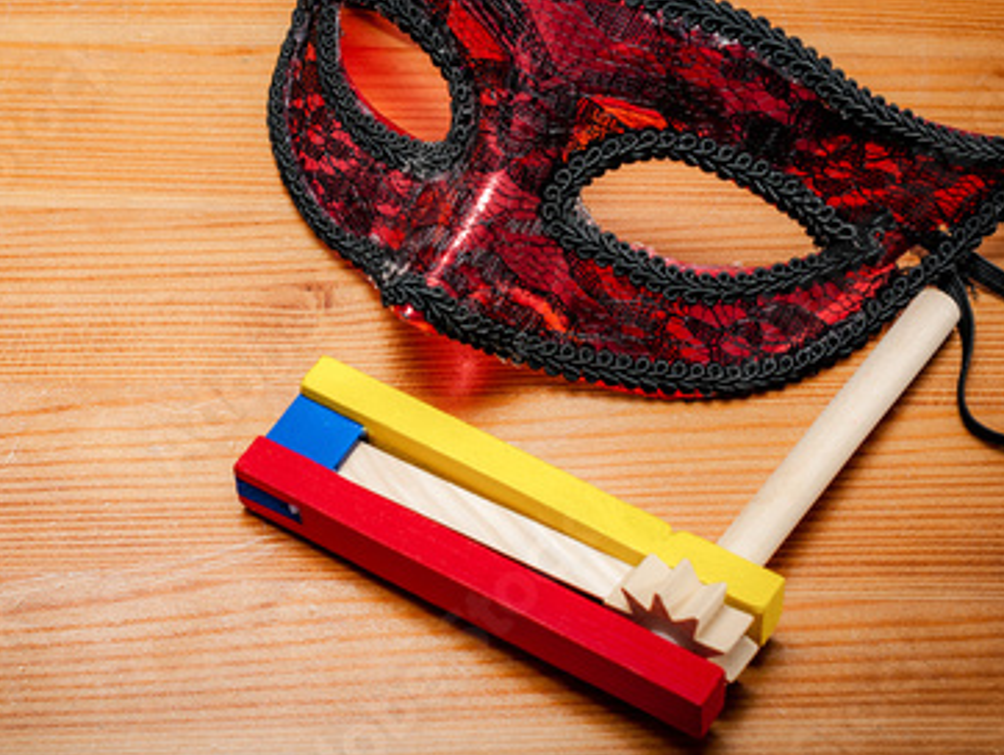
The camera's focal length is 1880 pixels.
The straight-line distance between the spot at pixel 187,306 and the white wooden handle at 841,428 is 184 mm.
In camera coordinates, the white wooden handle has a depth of 478 mm.
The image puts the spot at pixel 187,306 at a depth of 537 mm.
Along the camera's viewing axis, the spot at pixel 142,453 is 508 mm out.
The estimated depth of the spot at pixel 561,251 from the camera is 499 mm.
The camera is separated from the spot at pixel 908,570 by 481 mm.
